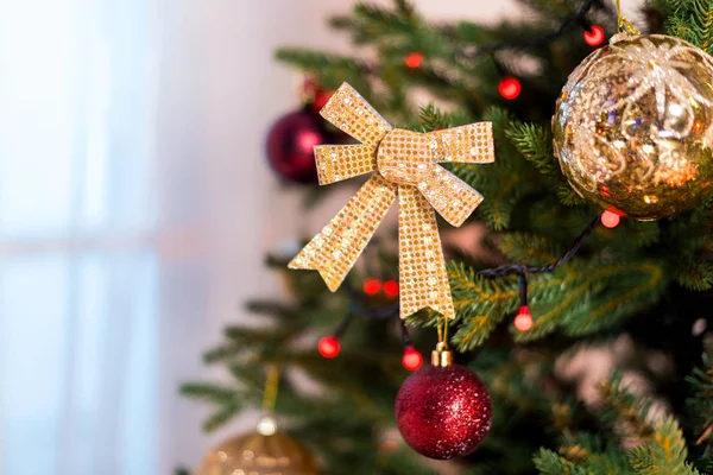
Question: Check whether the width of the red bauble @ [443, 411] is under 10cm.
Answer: Yep.

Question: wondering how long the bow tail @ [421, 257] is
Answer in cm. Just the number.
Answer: 6.9

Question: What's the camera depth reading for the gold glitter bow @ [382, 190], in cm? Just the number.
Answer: 59.8

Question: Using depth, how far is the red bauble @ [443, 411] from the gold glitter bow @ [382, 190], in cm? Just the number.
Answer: 12.9

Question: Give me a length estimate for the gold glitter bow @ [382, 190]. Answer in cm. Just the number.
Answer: 12.8

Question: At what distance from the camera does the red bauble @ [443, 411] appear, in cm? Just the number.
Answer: 57.3

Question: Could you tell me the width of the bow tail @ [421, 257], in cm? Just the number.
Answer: 2.5

